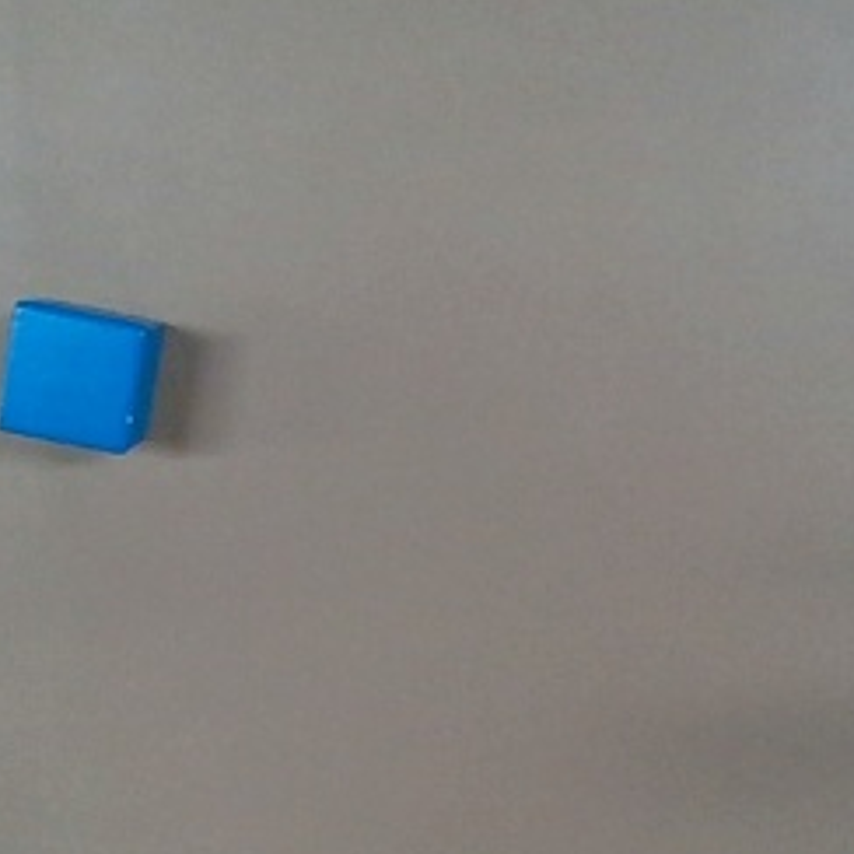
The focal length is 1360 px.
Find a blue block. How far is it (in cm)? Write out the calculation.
Pixel: (82, 365)
Endpoints: (7, 363), (152, 390)
Size in pixels = sqrt((152 - 7)^2 + (390 - 363)^2) = 147 px
Real size: about 5.3 cm
Depth = focal length * real size / size in pixels = 1360 * 5.3 / 147 = 49.0 cm
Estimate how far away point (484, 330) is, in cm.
54.6
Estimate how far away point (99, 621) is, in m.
0.57
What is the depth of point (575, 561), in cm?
56.6
